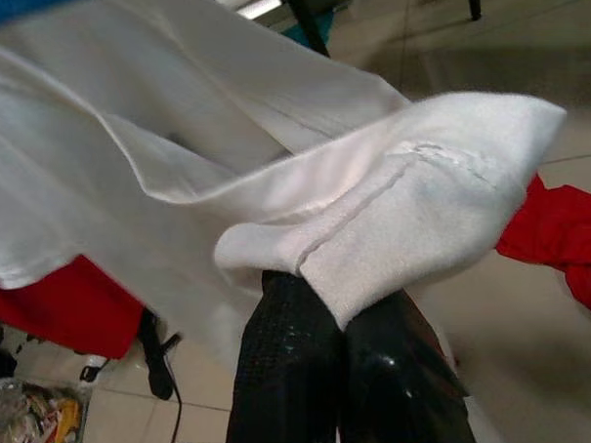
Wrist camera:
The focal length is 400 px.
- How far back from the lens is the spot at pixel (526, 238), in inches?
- About 27.9 inches.
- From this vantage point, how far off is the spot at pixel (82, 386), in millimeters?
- About 1013 millimeters.
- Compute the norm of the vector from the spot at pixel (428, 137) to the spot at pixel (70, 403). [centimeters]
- I'd say 114.1 centimeters.
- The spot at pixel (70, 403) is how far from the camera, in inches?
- Close to 37.2 inches.
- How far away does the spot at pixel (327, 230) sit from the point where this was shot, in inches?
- It's about 2.5 inches away.
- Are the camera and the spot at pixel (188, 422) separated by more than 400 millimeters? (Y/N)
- Y
